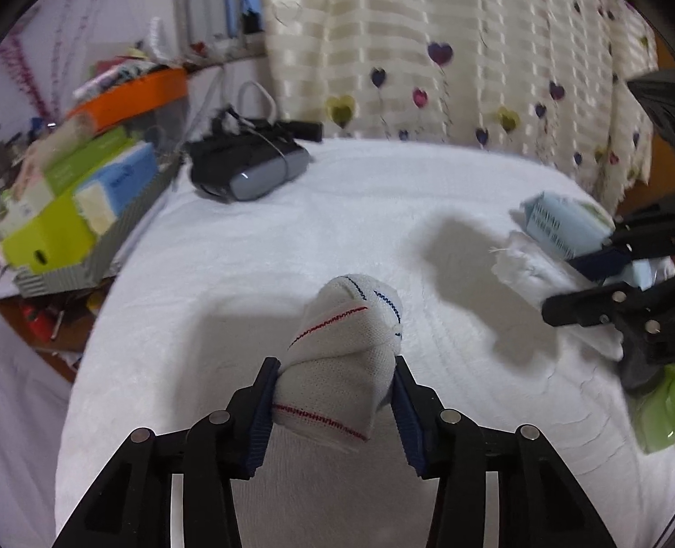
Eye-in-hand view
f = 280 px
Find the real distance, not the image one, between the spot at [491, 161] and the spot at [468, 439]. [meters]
About 0.490 m, straight-line.
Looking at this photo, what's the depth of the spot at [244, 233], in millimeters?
251 mm, roughly.
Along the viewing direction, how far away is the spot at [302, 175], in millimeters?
Roughly 341 mm.
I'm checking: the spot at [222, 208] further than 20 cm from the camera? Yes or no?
yes
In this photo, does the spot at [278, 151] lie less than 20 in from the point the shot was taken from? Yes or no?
yes
